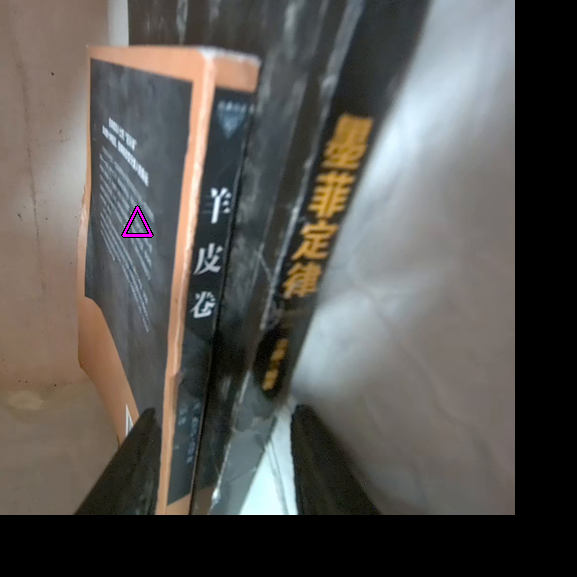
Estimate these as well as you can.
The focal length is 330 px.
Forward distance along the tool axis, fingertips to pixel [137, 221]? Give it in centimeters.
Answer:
2.8
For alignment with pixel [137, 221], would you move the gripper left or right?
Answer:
left
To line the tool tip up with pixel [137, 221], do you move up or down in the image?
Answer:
up
